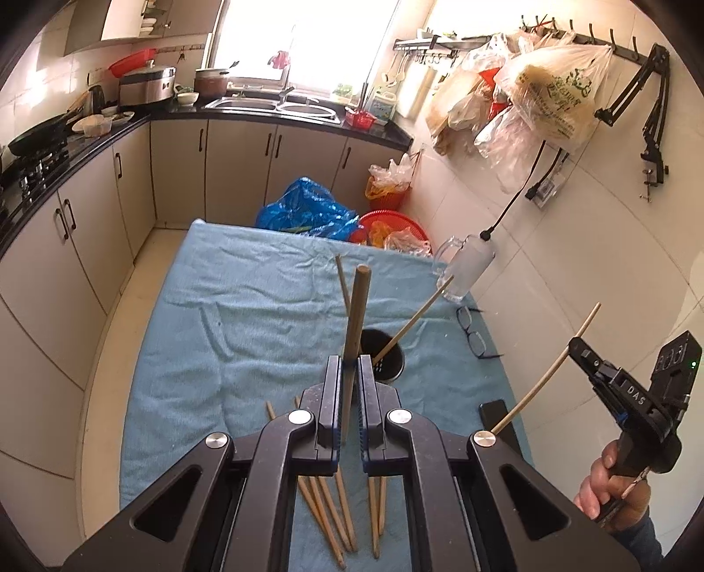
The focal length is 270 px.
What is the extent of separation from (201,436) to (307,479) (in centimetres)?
15.0

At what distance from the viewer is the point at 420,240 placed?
40.30 inches

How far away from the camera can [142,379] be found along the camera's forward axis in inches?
11.35

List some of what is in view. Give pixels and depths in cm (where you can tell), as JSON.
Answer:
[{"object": "black utensil holder", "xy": [389, 368], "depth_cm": 35.7}, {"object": "pale chopstick", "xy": [545, 378]}, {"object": "red basket", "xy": [392, 225], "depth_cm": 104.8}, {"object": "blue cloth", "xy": [228, 316], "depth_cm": 41.1}, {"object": "dark brown chopstick", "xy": [358, 308], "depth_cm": 12.9}, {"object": "blue plastic bag", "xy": [304, 208], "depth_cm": 90.6}]

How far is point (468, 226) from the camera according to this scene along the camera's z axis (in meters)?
0.863

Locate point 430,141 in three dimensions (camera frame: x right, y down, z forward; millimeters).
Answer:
(380, -717, 1093)

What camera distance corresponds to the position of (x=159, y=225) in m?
1.391

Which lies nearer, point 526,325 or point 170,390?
point 170,390

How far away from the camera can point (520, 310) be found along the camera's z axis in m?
0.635

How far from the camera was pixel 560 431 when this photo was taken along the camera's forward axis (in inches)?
17.43

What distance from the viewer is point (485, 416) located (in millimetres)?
422

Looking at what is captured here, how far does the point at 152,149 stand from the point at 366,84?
136.2 cm

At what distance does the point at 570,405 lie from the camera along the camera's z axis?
0.439 meters

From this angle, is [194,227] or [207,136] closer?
[194,227]

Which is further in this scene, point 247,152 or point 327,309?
point 247,152

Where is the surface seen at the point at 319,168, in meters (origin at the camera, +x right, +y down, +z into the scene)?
(-0.166, -0.669, 1.332)

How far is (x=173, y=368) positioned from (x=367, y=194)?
3.802 ft

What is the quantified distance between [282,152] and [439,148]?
0.779 m
